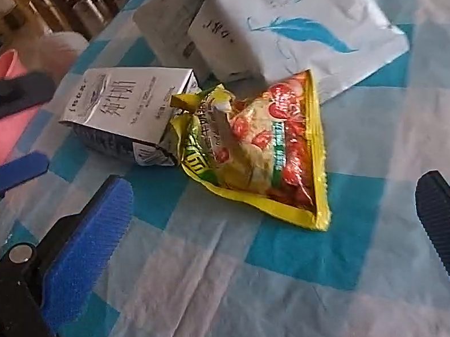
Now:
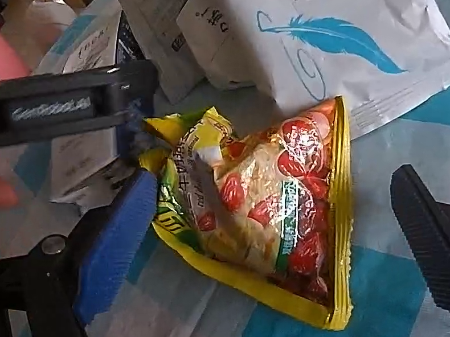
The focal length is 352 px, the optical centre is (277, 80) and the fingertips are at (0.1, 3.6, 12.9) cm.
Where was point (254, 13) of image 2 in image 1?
[245, 19]
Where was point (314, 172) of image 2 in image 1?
[294, 117]
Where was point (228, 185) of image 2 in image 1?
[236, 123]
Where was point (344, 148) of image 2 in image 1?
[314, 104]
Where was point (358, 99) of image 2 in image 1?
[322, 72]
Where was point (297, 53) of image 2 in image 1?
[277, 43]
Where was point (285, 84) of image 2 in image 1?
[269, 65]
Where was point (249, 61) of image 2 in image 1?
[244, 53]
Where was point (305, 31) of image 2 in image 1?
[281, 28]
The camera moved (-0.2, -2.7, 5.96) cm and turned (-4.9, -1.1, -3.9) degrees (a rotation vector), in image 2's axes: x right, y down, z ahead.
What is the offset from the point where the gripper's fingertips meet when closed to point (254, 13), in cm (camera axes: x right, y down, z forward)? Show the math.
In image 1: (245, 19)
Lens distortion: small
Corrected for the turn = (245, 19) rotated by (4.9, 1.1, 3.9) degrees = (257, -14)
Shift in y = -14 - 13 = -27 px
Pixels from centre = -14 - 80 = -94 px
Depth = (focal length × move down - pixels from centre × move ahead) / shift = (352 × (-2.7) - (-94) × 5.96) / (-27) = (-950.4 - (-560.24)) / (-27) = -390.16 / (-27) = 14.5 cm
Right of the camera = (x - centre x) × depth / focal length = (254 - 277) × 14.5 / 352 = -0.9 cm
Down from the camera = (y - centre y) × depth / focal length = (13 - 80) × 14.5 / 352 = -2.8 cm
Offset = (right, down, depth) - fingertips = (-0.9, -2.8, 14.5) - (0.1, 3.6, 12.9) = (-1.0, -6.4, 1.6) cm
If I closed now, would that point be between the fingertips? no
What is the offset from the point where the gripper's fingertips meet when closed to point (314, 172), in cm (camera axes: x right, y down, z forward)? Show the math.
In image 1: (294, 117)
Lens distortion: small
Corrected for the turn = (294, 117) rotated by (4.9, 1.1, 3.9) degrees = (299, 88)
Shift in y = 88 - 172 = -84 px
Pixels from centre = 88 - 80 = 8 px
Depth = (focal length × move down - pixels from centre × move ahead) / shift = (352 × (-2.7) - 8 × 5.96) / (-84) = (-950.4 - 47.68) / (-84) = -998.08 / (-84) = 11.9 cm
Right of the camera = (x - centre x) × depth / focal length = (314 - 277) × 11.9 / 352 = 1.3 cm
Down from the camera = (y - centre y) × depth / focal length = (172 - 80) × 11.9 / 352 = 3.1 cm
Offset = (right, down, depth) - fingertips = (1.3, 3.1, 11.9) - (0.1, 3.6, 12.9) = (1.2, -0.5, -1.0) cm
If I closed now, would that point be between the fingertips? yes
